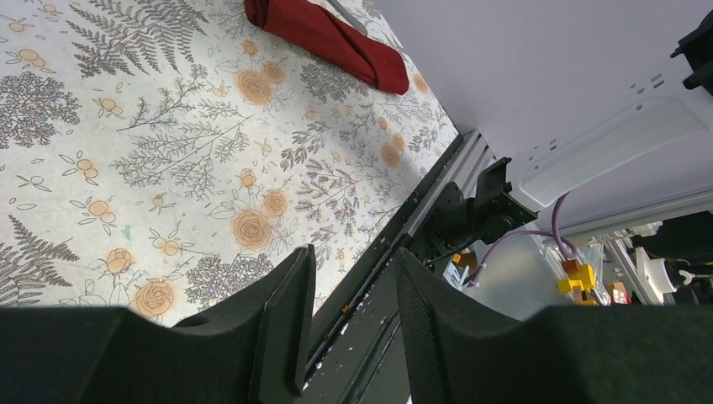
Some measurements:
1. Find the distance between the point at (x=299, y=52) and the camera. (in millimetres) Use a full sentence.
The range from the camera to the point at (x=299, y=52) is 489 mm.
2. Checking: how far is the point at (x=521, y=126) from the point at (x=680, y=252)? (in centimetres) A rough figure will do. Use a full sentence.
The real-world distance between the point at (x=521, y=126) and the point at (x=680, y=252) is approximately 86 cm.
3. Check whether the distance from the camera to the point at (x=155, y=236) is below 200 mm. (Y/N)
N
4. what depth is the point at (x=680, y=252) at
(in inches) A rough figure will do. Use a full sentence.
From the viewpoint of this photo, the point at (x=680, y=252) is 45 in away.
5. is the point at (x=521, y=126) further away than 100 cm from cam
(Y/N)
N
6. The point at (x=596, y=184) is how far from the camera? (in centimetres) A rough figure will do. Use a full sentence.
Relative to the camera, the point at (x=596, y=184) sits at a depth of 71 cm.
